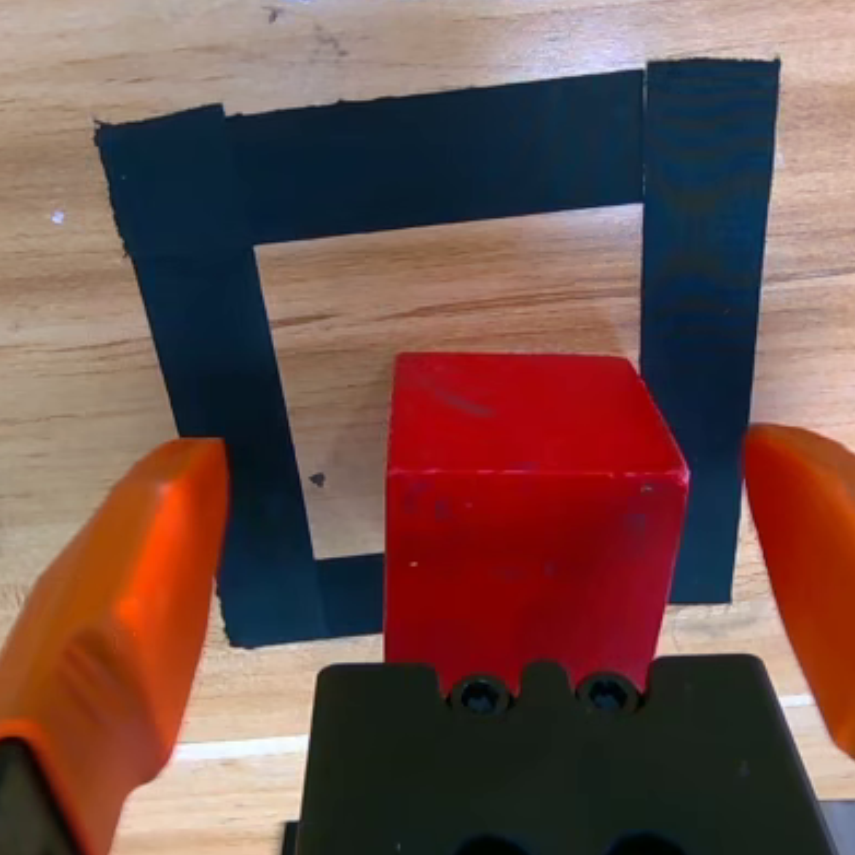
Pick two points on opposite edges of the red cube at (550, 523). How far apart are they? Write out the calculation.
Actual size ≈ 3.8 cm
Opposite edges: (385, 521), (680, 526)
Size in the image = sqrt((680 - 385)^2 + (526 - 521)^2) = 295 px
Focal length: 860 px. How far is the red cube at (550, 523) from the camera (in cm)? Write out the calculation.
Depth = focal length * actual size / size in the image = 860 * 3.8 / 295 = 11.1 cm
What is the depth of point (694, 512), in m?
0.16
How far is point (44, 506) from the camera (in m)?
0.16
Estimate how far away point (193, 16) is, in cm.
12.2
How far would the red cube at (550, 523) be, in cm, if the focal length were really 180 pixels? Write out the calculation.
Depth = focal length * actual size / size in the image = 180 * 3.8 / 295 = 2.3 cm
